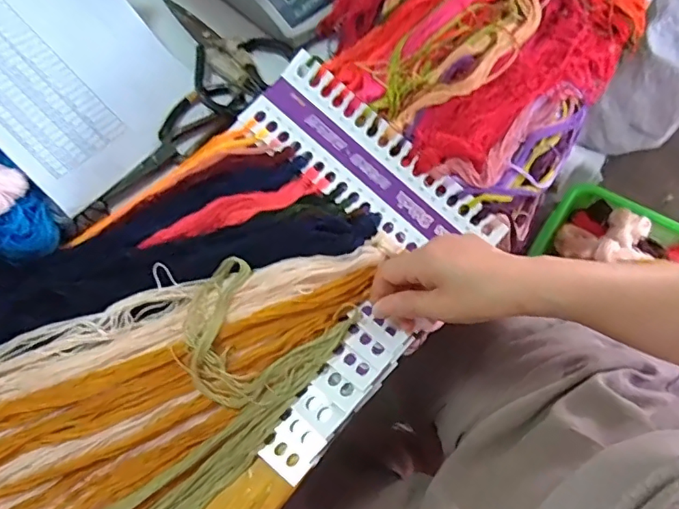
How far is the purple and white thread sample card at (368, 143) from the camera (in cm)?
45.4
